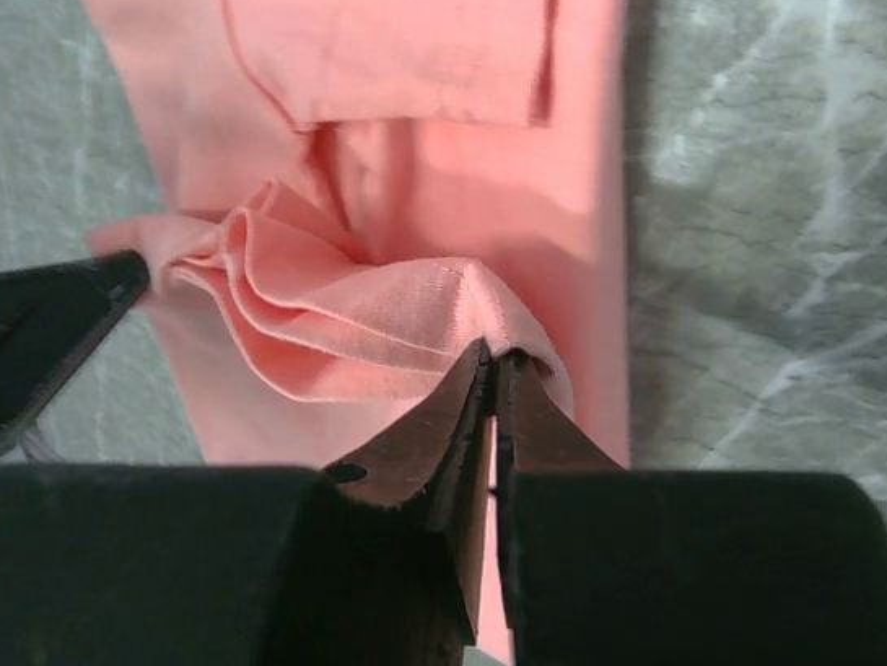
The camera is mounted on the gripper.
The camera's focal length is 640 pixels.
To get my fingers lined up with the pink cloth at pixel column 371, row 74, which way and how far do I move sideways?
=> Best guess: 3.4 cm to the left.
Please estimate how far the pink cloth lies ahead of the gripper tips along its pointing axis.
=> Roughly 6.6 cm ahead of the tips.
